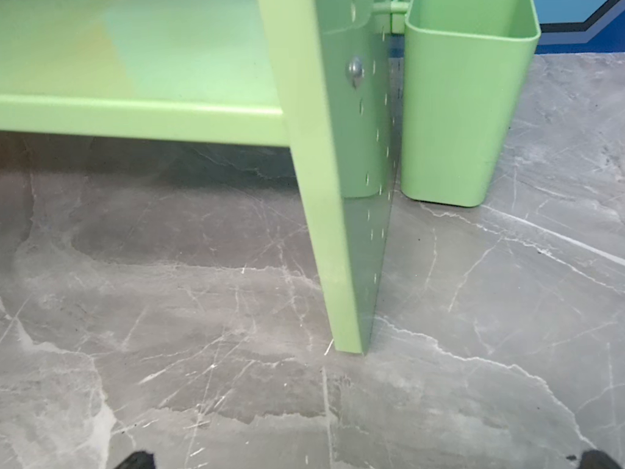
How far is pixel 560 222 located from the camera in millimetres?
232

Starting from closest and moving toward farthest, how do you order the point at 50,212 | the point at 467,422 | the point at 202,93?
the point at 202,93, the point at 467,422, the point at 50,212

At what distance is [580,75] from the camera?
1.106 feet

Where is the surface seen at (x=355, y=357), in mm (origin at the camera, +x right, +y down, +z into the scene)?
(21, 55, 198)

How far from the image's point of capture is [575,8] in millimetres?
367

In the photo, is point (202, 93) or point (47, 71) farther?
point (47, 71)

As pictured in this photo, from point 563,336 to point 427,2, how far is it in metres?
0.198

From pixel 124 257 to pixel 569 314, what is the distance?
254mm

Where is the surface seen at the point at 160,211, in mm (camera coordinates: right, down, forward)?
(-98, -14, 290)

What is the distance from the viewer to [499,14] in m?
0.238

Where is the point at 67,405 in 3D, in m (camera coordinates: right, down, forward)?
(-0.110, 0.074, 0.207)

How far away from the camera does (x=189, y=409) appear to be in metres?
0.195

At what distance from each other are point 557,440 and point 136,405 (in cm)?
18.5

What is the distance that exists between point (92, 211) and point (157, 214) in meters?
0.047

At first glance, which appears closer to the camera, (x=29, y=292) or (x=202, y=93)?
(x=202, y=93)

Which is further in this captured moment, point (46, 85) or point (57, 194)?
point (57, 194)

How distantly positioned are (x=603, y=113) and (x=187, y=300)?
32.8 centimetres

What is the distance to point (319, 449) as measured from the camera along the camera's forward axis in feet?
0.570

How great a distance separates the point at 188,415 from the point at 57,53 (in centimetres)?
14.2

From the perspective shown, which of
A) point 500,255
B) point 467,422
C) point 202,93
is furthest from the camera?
point 500,255

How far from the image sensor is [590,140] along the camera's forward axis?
0.278 meters

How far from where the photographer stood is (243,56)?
134 mm

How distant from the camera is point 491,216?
24.3 centimetres
